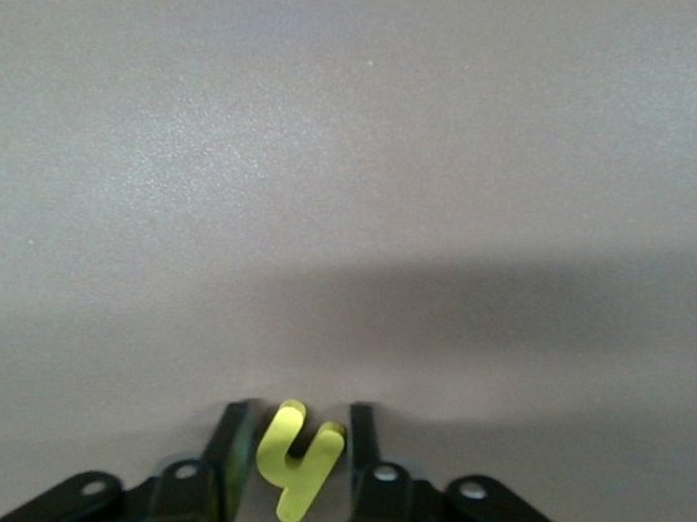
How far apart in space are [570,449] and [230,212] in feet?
0.431

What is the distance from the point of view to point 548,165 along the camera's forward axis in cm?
15.6

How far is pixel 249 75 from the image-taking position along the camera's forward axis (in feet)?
0.513

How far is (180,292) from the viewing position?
161 millimetres

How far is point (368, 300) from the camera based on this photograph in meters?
0.160

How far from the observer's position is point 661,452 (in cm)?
16.0

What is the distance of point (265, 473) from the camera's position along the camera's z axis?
15.6 cm

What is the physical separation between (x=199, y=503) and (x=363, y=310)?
0.075m

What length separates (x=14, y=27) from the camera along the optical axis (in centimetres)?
15.7

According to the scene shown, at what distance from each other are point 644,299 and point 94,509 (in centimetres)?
15.9

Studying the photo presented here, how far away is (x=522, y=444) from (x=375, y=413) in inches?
1.87

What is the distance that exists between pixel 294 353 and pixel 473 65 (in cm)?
10.6

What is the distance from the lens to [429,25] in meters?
0.154

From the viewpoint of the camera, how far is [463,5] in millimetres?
154

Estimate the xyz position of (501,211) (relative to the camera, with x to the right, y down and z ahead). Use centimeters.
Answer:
(4.7, -1.6, 15.7)

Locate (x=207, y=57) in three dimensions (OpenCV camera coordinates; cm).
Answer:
(-4.5, -6.4, 15.6)

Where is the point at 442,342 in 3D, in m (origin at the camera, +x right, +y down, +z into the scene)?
(0.030, 0.026, 0.160)
